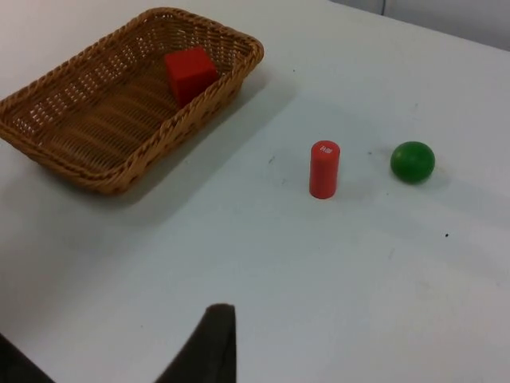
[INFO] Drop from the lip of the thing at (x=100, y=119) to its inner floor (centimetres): 5.3
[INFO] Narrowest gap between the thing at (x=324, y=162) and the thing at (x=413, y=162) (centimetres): 6.2
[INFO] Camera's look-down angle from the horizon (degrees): 47
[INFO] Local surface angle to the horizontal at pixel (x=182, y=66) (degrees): 1
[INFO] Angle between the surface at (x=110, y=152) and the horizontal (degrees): 0
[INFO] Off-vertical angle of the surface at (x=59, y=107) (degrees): 18
